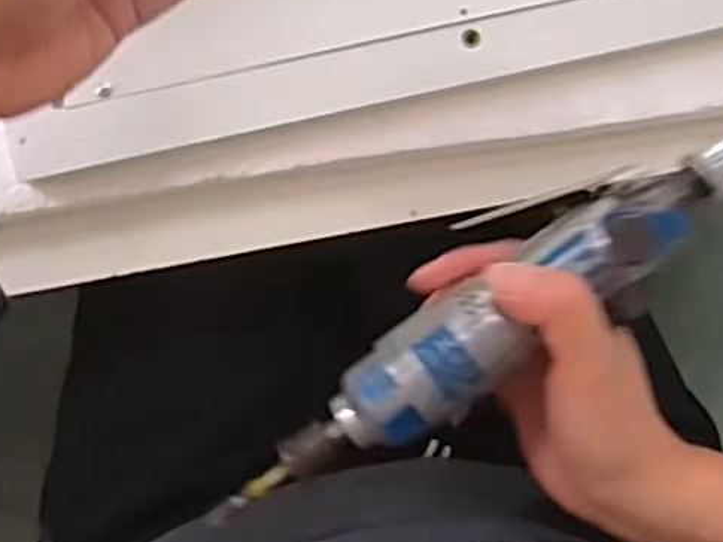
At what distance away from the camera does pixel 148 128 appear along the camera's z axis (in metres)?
0.417

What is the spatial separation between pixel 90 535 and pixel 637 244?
0.309 metres

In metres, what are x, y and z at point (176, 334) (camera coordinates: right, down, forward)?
(-0.095, 0.033, 0.466)

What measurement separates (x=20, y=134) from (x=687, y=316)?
1091mm

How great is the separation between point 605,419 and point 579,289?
5.0 centimetres

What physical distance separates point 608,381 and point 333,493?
15.5 centimetres

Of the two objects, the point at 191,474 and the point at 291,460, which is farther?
the point at 191,474

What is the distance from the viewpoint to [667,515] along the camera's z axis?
13.20 inches

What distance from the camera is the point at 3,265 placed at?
428 mm

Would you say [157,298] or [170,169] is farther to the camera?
[157,298]

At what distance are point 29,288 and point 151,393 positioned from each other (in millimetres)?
83

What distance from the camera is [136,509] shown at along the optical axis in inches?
17.95

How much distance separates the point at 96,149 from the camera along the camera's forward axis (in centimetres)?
41.4

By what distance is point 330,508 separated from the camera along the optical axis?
410 millimetres

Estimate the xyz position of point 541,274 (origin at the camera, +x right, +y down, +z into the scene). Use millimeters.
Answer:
(67, 1, 326)

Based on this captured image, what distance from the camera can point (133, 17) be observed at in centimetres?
31.4

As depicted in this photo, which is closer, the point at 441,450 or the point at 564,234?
the point at 564,234

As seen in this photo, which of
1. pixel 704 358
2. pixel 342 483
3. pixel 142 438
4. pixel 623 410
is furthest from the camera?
pixel 704 358

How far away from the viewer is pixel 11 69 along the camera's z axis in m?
0.283

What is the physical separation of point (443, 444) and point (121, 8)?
248 millimetres

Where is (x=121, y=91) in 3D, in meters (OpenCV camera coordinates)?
(-0.108, -0.081, 0.406)

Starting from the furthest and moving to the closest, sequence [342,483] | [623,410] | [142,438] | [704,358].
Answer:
[704,358] → [142,438] → [342,483] → [623,410]

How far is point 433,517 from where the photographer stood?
1.285 feet
